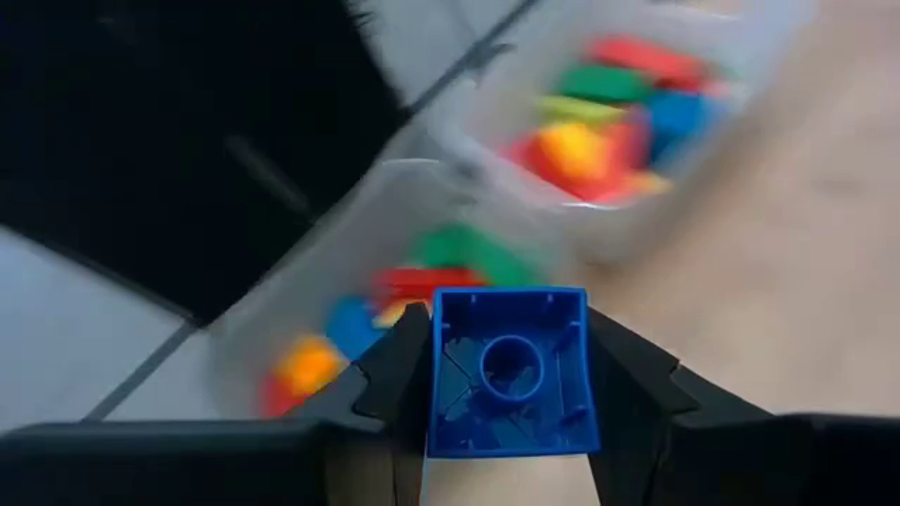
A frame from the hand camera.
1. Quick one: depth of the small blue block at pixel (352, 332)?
Roughly 30.7 centimeters from the viewpoint.
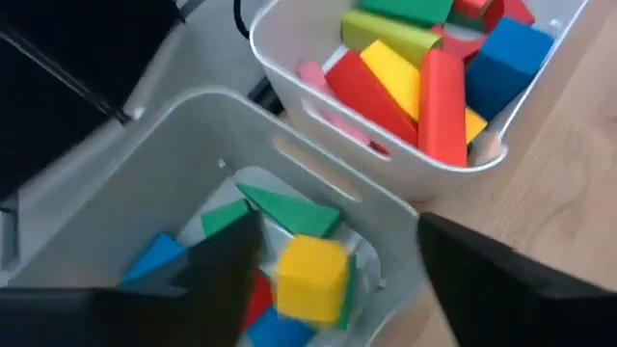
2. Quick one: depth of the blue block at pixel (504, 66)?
Roughly 16.5 centimeters from the viewpoint.
